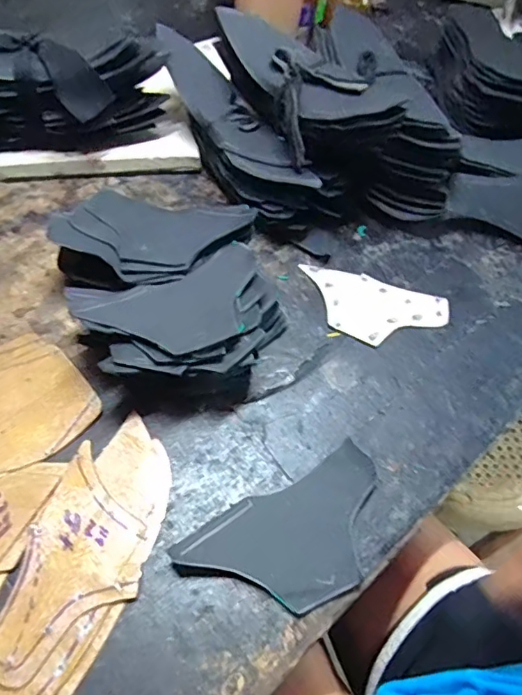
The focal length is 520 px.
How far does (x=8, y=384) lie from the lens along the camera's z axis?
0.41 metres

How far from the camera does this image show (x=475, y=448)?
41.3 centimetres

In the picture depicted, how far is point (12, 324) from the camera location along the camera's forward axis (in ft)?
1.48

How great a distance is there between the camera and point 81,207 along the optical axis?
0.46 meters

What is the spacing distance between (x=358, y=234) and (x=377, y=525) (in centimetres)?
30.9

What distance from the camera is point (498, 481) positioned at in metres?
0.75

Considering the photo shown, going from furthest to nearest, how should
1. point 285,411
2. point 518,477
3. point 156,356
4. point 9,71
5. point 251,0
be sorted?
point 518,477
point 251,0
point 9,71
point 285,411
point 156,356

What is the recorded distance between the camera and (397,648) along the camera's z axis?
0.40m

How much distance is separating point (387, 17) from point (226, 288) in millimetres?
706

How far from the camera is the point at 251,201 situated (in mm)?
519

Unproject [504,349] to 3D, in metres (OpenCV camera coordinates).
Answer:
(0.223, 0.002, 0.476)

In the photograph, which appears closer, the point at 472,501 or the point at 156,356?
the point at 156,356

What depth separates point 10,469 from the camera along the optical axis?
37.1 cm

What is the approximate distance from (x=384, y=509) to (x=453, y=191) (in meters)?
0.34

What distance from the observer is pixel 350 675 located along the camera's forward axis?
18.26 inches

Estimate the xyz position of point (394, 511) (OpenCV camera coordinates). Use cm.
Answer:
(9.7, 11.9, 37.6)

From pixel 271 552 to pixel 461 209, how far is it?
406mm

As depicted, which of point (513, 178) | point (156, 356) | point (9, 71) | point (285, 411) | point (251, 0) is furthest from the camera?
point (251, 0)

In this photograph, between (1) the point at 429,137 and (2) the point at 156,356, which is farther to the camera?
(1) the point at 429,137

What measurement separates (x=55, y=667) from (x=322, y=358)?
11.39 inches

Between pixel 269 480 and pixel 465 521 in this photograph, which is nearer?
pixel 269 480

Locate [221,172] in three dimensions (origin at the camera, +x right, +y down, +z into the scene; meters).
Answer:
(-0.041, -0.183, 0.540)

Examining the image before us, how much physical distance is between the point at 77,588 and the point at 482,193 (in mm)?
524
